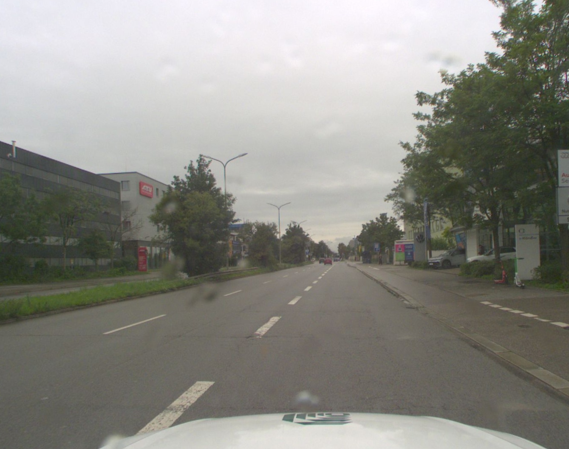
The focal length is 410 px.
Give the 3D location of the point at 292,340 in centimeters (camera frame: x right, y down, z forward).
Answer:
(18, 213, 750)

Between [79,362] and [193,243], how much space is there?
18305mm

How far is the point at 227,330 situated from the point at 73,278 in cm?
3790

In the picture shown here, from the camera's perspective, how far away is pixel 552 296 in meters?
12.3

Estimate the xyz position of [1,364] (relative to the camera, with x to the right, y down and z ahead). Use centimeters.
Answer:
(-405, 201, 608)

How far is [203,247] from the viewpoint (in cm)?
2721

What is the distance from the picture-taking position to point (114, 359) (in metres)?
6.26

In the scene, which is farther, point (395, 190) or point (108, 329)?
point (395, 190)

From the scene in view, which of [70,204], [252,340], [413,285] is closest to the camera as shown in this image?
[252,340]

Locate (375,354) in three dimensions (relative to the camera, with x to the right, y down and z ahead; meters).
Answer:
(1.44, 2.01, 6.22)

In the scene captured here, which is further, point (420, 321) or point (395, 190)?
point (395, 190)

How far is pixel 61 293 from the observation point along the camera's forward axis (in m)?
15.6

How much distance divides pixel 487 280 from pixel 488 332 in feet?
45.0

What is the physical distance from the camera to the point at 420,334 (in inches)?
312

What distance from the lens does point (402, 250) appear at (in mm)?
54592

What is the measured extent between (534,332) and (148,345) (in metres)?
7.10

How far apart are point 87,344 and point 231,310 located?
207 inches

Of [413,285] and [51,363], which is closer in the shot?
[51,363]

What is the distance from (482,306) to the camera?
37.7 ft

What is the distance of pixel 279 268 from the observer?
53721 mm

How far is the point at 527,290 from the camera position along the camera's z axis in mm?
14459

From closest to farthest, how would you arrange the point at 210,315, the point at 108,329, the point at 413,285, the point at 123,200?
the point at 108,329 → the point at 210,315 → the point at 413,285 → the point at 123,200

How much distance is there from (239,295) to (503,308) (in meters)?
10.3
